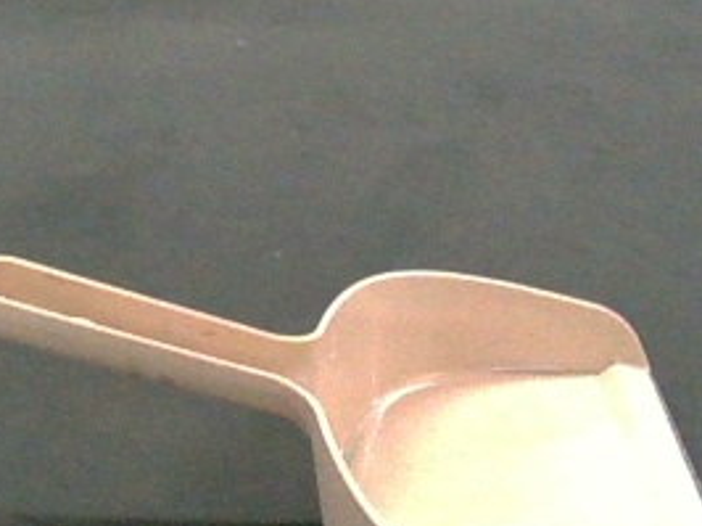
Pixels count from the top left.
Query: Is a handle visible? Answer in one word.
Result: Yes
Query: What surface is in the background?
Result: It is a plain, dark grey surface.
Query: Give an estimate of the distance between point 698,107 and the spot @ 502,490. [inches]
Result: Straight line: 22.1 inches.
Query: Camera-to-spot @ 502,490 range (inches)?
Result: The camera is 16.4 inches from the spot @ 502,490.
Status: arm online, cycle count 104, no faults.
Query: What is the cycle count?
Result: The cycle count is 104.
Query: Could you estimate how far point 262,194 is from the camera (inches)?
Result: About 26.9 inches.
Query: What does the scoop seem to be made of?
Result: The scoop seems to be made of plastic.
